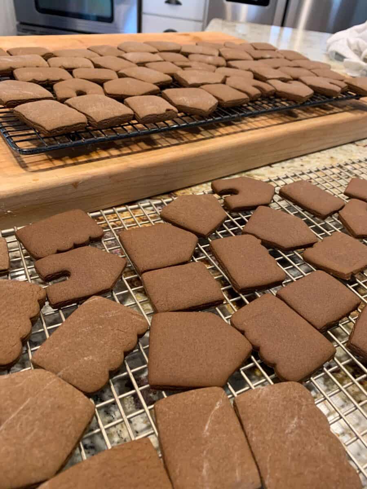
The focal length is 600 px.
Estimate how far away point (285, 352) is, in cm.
141.5
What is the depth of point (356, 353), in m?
1.437
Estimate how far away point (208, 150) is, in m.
1.809
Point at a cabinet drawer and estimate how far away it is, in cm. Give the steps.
Location: (168, 24)
Edge pixels: (141, 22), (202, 26)
Apparent size = √((202 - 141)² + (26 - 22)²) = 61 px
Physical size ≈ 37.0 cm
Depth = focal length × physical size / apparent size = 600 × 37.0 / 61 = 363.9 cm
